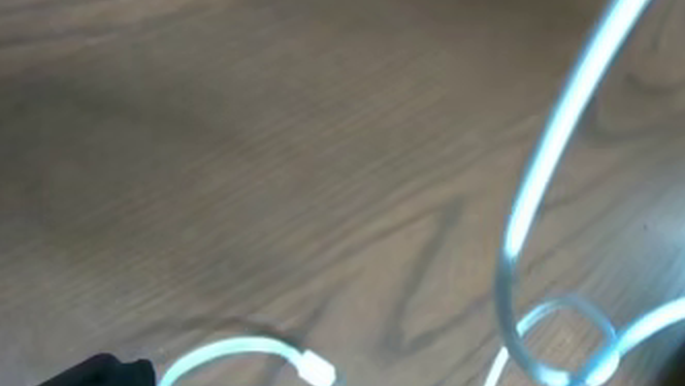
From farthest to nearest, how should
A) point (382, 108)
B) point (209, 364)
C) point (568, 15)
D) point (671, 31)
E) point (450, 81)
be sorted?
point (671, 31) → point (568, 15) → point (450, 81) → point (382, 108) → point (209, 364)

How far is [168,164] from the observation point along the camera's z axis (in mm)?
369

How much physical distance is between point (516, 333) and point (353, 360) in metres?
0.10

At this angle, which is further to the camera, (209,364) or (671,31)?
(671,31)

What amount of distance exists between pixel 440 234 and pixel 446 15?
163mm

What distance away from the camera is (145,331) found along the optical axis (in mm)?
342

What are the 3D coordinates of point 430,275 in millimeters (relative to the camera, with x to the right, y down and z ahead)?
(54, 50, 408)

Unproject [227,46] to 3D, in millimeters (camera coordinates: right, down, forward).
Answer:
(-65, -85, 401)

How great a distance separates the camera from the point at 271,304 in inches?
14.49

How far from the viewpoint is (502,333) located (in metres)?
0.40

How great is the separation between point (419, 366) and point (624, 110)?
0.28 metres

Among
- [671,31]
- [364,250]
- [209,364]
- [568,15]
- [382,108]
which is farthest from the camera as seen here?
[671,31]

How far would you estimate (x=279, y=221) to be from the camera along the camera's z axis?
15.06 inches

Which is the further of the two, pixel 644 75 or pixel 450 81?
pixel 644 75

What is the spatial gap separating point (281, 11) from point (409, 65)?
90mm

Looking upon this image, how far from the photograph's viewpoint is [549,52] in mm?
502

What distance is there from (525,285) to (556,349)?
1.81 inches

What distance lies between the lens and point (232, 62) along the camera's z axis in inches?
15.70

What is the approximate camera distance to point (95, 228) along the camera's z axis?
347mm

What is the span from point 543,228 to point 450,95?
0.11 meters

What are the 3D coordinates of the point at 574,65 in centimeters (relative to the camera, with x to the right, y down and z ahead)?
(18.3, -10.1, 50.5)

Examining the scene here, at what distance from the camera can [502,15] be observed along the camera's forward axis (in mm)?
493

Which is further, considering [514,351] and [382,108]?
[382,108]
